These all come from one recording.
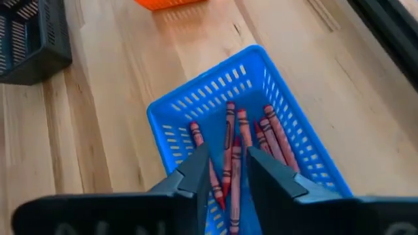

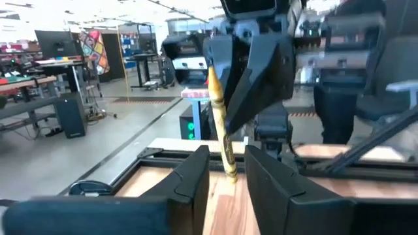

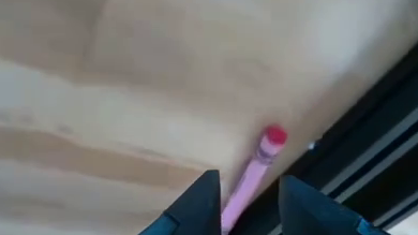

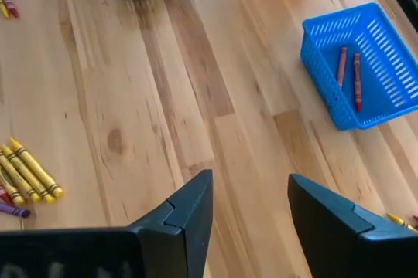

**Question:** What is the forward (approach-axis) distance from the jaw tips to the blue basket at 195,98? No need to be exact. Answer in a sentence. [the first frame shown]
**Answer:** Along the tool axis, the blue basket at 195,98 sits beyond the tool tip by 97 mm.

